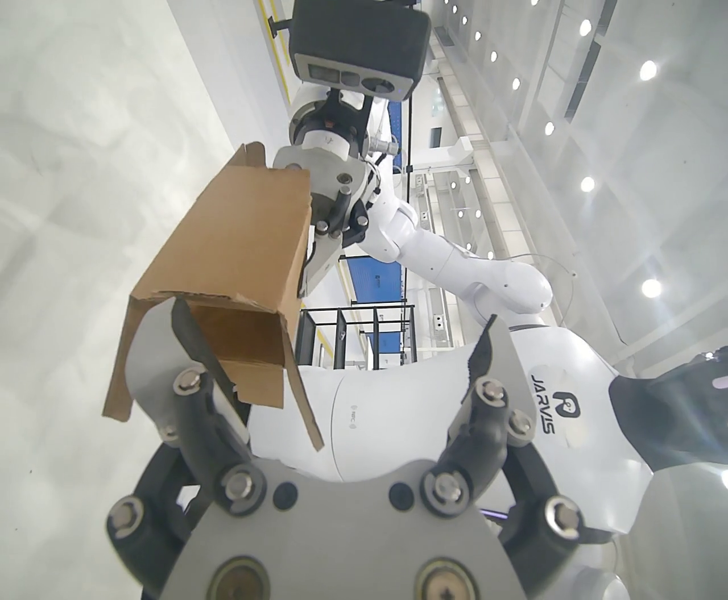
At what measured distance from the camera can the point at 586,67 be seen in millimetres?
3237

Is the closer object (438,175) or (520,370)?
(520,370)

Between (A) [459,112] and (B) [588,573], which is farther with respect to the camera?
(A) [459,112]

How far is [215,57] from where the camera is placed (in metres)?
1.437

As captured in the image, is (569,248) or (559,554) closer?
(559,554)

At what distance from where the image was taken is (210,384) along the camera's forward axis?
79mm

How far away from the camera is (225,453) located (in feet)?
0.206

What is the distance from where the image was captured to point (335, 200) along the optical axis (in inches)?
7.55

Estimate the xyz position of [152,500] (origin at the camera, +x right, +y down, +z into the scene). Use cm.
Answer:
(-4.8, 4.8, 6.3)

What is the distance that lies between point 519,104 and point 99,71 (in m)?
6.143

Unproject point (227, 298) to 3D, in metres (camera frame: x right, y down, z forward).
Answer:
(-0.056, -0.003, 0.127)

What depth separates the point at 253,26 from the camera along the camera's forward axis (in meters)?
1.863

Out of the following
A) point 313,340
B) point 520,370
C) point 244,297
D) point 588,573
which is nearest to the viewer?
point 520,370

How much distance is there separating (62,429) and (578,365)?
59.0 cm

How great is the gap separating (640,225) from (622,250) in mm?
359

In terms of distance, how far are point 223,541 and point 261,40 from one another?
2.933 metres

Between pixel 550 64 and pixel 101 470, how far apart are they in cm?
599.7

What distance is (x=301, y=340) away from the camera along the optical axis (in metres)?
2.563

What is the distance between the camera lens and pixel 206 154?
463mm

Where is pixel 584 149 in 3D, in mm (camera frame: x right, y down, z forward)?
(3254, -2136, 3505)

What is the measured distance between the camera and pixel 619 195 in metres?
3.144

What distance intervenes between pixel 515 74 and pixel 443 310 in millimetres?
4218

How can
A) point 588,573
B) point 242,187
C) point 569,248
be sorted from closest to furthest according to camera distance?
point 242,187, point 588,573, point 569,248
